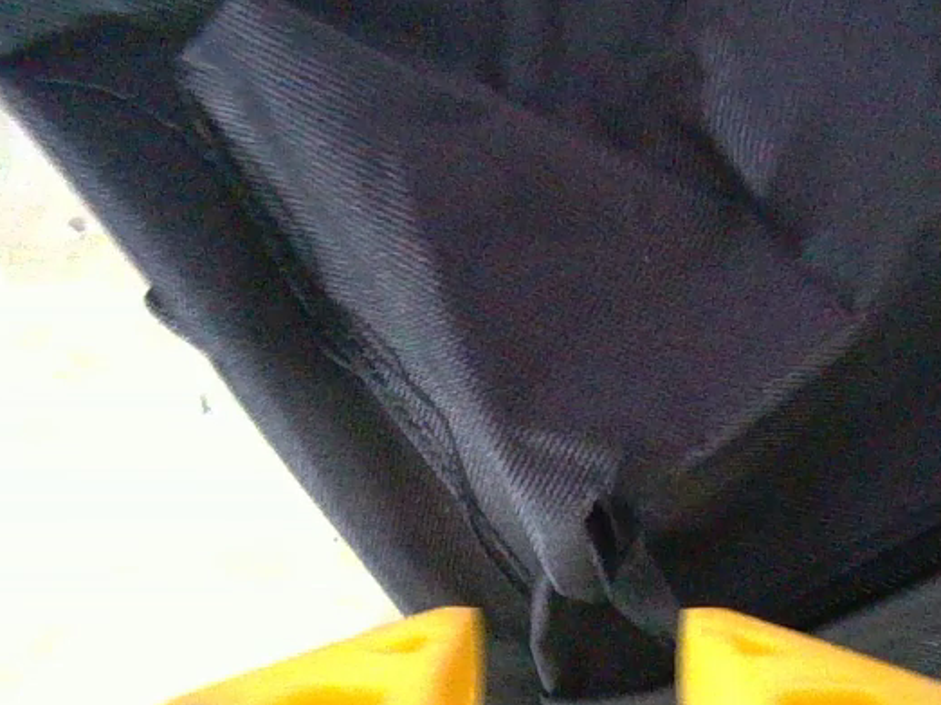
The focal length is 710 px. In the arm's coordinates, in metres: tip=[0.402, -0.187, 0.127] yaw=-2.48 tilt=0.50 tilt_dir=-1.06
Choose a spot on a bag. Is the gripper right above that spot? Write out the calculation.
Bag: pixel (590, 271)
Where the gripper would land: (568, 554)
Offset right in the image ~ 0.003 m
Offset up in the image ~ 0.047 m
Image right, in the arm's axes = (cos(yaw), sin(yaw)) = (cos(-2.48), sin(-2.48)) = (-0.789, -0.614)
Image up, in the arm's axes = (-sin(yaw), cos(yaw)) = (0.614, -0.789)
Move = offset right * image right + offset up * image up = 0.003 * (-0.789, -0.614) + 0.047 * (0.614, -0.789) = (0.026, -0.039) m
Target = tip + move = (0.402, -0.187) + (0.026, -0.039) = (0.428, -0.226) m
Distance to move = sqrt(0.026**2 + (-0.039)**2) = 0.047 m
Lined up (within 0.02 m)? 0.047 >= 0.02, so no
